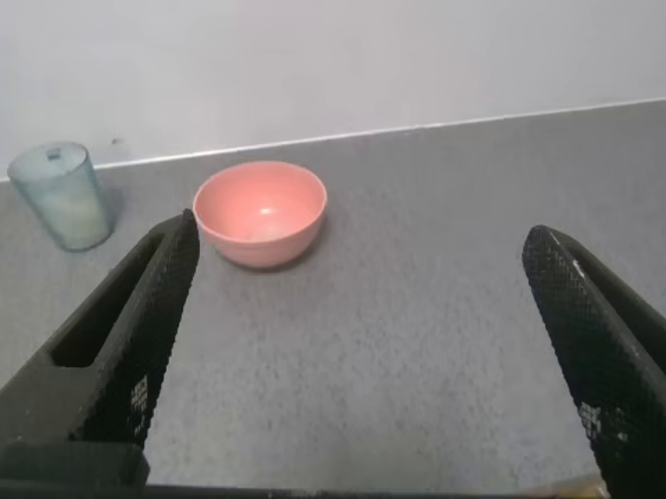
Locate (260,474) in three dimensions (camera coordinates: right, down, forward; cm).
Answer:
(-5.8, 18.0, 35.5)

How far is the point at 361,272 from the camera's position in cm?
51.7

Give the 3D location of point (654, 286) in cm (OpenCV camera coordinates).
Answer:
(35.4, 4.1, 49.9)

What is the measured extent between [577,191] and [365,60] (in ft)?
1.17

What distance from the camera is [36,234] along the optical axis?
1.876 ft

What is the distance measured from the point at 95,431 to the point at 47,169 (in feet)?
1.87

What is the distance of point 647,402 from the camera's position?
0.07m

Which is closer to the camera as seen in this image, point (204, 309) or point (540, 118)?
point (204, 309)

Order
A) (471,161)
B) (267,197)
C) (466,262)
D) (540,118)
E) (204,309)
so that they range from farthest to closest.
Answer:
(540,118)
(471,161)
(267,197)
(466,262)
(204,309)

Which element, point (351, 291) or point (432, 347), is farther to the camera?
point (351, 291)

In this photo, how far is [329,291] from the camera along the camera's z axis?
496mm

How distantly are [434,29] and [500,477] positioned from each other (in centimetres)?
59.1

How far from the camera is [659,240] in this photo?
1.810 ft

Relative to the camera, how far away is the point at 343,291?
0.50 m

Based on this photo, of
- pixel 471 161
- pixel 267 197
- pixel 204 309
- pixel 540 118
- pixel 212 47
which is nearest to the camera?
pixel 204 309

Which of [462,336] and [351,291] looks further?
[351,291]

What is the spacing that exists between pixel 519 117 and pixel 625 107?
0.661ft

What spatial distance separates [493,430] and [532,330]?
122 millimetres

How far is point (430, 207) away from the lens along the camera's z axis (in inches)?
23.81

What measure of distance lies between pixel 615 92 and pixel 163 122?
30.32 inches

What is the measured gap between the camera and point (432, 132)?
0.75 m

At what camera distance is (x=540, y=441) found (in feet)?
1.23

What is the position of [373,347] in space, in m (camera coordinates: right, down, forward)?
(0.040, 0.096, 0.443)
